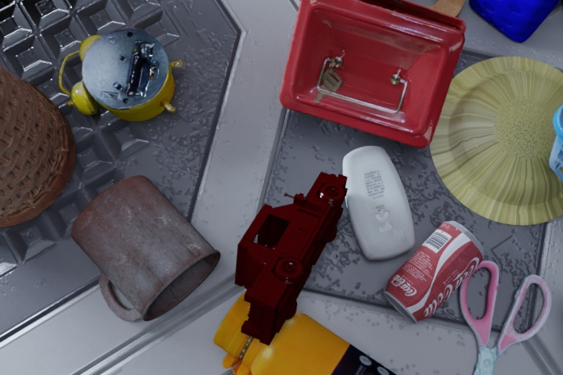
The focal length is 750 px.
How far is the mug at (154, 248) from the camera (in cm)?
69.6
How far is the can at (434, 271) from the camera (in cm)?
72.3
